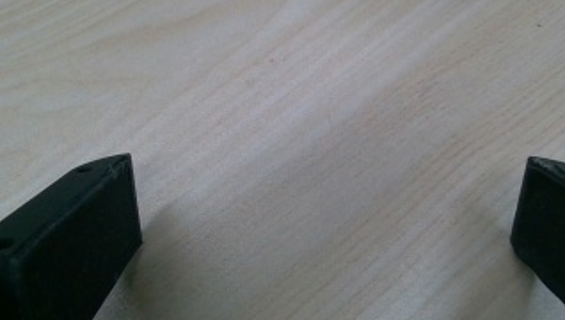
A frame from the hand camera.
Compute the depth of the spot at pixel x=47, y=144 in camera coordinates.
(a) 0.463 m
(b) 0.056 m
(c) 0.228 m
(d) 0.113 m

(d)

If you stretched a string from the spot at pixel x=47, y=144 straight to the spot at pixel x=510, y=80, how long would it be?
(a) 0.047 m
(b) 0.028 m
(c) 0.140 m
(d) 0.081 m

(c)

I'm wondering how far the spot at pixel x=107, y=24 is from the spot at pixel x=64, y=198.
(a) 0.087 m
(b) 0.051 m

(a)

